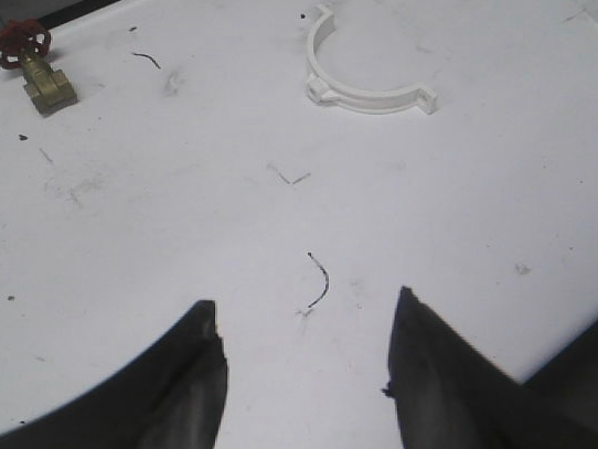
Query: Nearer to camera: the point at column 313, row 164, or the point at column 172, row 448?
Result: the point at column 172, row 448
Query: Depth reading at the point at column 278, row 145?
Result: around 43.8 cm
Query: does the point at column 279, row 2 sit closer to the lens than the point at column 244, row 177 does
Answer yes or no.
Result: no
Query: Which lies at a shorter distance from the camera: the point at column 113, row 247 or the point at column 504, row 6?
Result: the point at column 113, row 247
